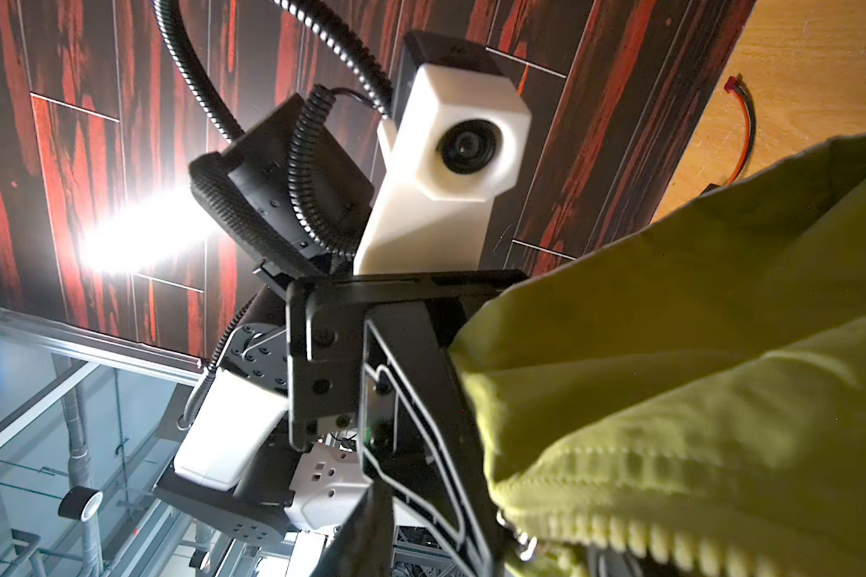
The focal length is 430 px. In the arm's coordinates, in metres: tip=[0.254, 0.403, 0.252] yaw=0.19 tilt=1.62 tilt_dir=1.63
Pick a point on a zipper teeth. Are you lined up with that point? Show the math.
Zipper teeth: at (696, 553)
Where the gripper would land if it went straight down: (479, 501)
Offset right in the image ≈ 0.029 m
Offset up in the image ≈ -0.028 m
Image right, in the arm's axes = (cos(yaw), sin(yaw)) = (cos(0.19), sin(0.19)) = (0.982, 0.189)
Image up, in the arm's axes = (-sin(yaw), cos(yaw)) = (-0.189, 0.982)
Move = offset right · image right + offset up · image up = 0.029 · (0.982, 0.189) + (-0.028) · (-0.189, 0.982) = (0.034, -0.022) m
Target = tip + move = (0.254, 0.403) + (0.034, -0.022) = (0.288, 0.381) m
Distance to move = √(0.034² + (-0.022)²) = 0.040 m
Lined up (within 0.02 m)? 0.040 ≥ 0.02, so no
